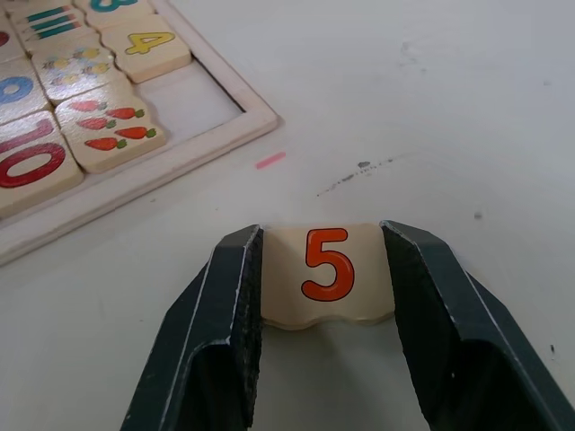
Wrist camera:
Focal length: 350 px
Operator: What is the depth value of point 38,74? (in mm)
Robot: 135
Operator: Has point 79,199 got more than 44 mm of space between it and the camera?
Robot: Yes.
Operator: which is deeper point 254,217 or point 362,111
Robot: point 362,111
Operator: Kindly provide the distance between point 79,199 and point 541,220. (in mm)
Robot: 142
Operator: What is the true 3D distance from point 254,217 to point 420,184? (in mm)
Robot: 55
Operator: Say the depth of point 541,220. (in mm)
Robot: 106
